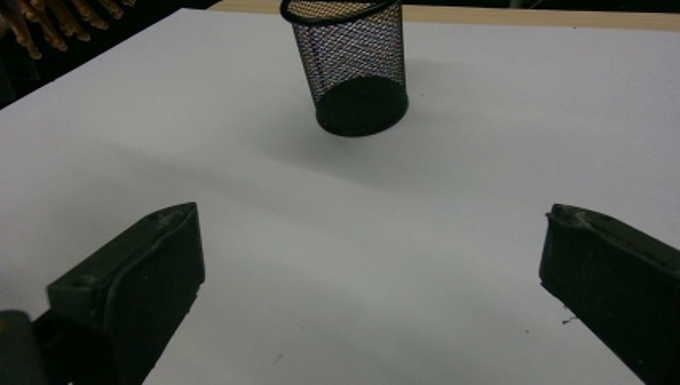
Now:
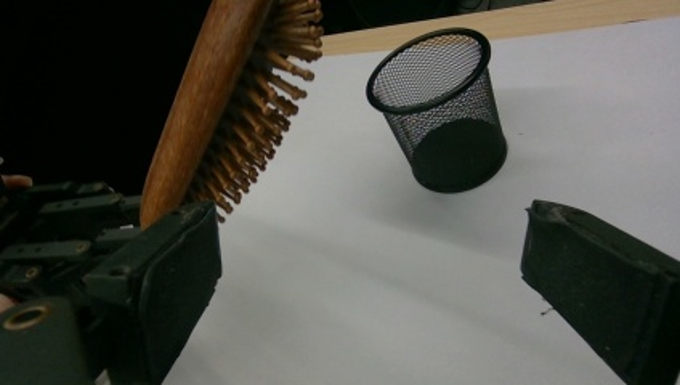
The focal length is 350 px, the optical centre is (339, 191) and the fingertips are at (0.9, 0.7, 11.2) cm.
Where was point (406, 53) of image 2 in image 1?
out of view
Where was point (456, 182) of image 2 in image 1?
[357, 127]
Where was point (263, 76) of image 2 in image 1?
out of view
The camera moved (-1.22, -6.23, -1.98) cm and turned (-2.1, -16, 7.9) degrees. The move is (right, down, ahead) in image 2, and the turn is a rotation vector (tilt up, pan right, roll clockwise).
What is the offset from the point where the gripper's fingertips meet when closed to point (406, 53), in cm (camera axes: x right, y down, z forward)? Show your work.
Match in image 1: out of view, so can't triangulate
Depth ≈ 27.9 cm
Right of the camera = (x - centre x) * depth / focal length = (406 - 339) * 27.9 / 350 = 5.3 cm
Down from the camera = (y - centre y) * depth / focal length = (53 - 191) * 27.9 / 350 = -11.0 cm
From the fingertips = (right, down, depth) - fingertips = (5.3, -11.0, 27.9) - (0.9, 0.7, 11.2) = (4.4, -11.7, 16.7) cm
Between the fingers? no
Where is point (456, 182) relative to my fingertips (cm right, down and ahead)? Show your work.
Match in image 1: (357, 127)
Lens distortion: small
Corrected for the turn = (357, 127) rotated by (2.1, 16, -7.9) degrees = (449, 101)
Parallax in y = 101 - 182 = -81 px
Pixels from centre = 101 - 191 = -90 px
Depth = (focal length * move down - pixels from centre * move ahead) / parallax = (350 * (-6.23) - (-90) * (-1.98)) / (-81) = (-2180.5 - 178.2) / (-81) = -2358.7 / (-81) = 29.1 cm
Right of the camera = (x - centre x) * depth / focal length = (456 - 339) * 29.1 / 350 = 9.7 cm
Down from the camera = (y - centre y) * depth / focal length = (182 - 191) * 29.1 / 350 = -0.7 cm
From the fingertips = (right, down, depth) - fingertips = (9.7, -0.7, 29.1) - (0.9, 0.7, 11.2) = (8.8, -1.4, 17.9) cm
Between the fingers? no
